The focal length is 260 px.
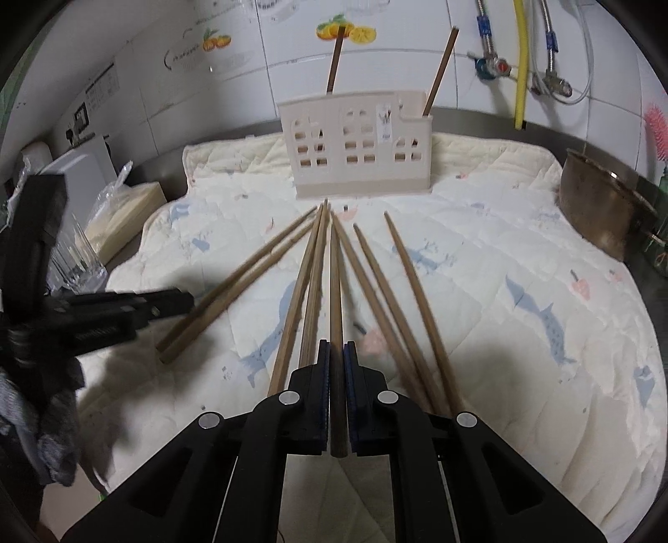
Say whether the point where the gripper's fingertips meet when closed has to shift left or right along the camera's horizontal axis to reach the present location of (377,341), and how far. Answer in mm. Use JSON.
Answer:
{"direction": "right", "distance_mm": 28}

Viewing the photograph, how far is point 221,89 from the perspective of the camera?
36.2 centimetres

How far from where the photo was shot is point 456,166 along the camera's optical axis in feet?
1.192

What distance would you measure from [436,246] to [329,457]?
20.1 cm

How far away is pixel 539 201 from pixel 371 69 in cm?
34.8

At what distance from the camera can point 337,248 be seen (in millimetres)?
241

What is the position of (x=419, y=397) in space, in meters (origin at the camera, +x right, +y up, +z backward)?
(0.048, -0.063, -0.129)

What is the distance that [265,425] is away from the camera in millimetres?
60

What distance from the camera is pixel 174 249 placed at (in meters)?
0.302

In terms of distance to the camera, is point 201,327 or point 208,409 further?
point 201,327

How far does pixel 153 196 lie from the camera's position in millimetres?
442

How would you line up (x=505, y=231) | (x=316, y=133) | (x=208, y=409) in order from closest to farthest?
(x=208, y=409)
(x=505, y=231)
(x=316, y=133)

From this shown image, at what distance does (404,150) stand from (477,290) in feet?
0.668

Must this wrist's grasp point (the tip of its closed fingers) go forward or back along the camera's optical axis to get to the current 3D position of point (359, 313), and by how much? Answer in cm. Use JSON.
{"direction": "forward", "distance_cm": 5.5}

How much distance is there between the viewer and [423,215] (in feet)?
0.910

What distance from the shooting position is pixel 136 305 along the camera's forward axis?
121 mm

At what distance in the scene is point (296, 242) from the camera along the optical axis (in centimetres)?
26.6

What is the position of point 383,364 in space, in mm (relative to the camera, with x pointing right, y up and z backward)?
(31, -49, -151)

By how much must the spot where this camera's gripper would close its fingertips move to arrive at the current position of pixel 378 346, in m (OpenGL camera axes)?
(0.029, -0.004, -0.032)

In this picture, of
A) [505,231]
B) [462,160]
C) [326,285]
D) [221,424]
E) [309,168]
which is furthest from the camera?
[462,160]

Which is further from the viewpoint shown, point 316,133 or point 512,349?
point 316,133

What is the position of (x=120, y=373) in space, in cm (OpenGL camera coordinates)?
(-19.0, -8.0, -16.2)

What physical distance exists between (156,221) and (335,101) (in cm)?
34.1

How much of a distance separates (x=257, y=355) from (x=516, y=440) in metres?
0.176

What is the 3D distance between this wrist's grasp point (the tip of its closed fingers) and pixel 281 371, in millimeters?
44

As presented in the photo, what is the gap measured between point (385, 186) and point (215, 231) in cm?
23.5
